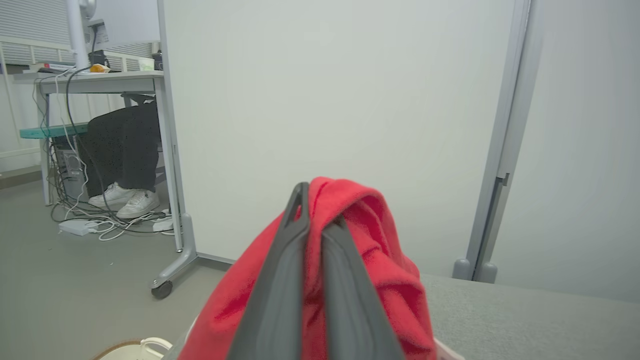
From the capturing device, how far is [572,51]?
510 mm

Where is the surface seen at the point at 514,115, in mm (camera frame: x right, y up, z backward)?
(475, 142, -579)

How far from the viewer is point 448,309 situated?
36.1 cm

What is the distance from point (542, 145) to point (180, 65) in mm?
1062

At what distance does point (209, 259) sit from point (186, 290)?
7.37 inches

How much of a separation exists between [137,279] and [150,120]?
37.60 inches

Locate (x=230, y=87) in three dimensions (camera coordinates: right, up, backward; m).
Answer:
(-0.276, 0.270, -0.764)

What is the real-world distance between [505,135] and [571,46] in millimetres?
231

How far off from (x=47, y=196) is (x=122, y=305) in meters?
1.374

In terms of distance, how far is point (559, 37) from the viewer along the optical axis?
0.511 m

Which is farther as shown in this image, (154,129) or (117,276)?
(154,129)

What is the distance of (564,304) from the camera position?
1.217 ft

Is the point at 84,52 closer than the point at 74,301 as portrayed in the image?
No

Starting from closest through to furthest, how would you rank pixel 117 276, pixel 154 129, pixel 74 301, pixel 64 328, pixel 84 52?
pixel 64 328 < pixel 74 301 < pixel 117 276 < pixel 84 52 < pixel 154 129

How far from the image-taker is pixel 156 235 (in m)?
1.246

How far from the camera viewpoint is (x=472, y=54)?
0.567 meters

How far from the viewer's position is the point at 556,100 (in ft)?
1.780

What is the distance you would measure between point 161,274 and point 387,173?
2.857ft

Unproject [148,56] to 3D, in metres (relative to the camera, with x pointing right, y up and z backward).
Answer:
(-0.884, 0.609, -1.241)

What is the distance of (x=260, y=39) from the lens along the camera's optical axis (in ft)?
2.292

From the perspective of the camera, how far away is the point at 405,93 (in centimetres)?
63.0

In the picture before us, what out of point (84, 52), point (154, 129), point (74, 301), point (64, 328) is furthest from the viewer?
point (154, 129)

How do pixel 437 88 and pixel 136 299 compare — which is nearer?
pixel 437 88
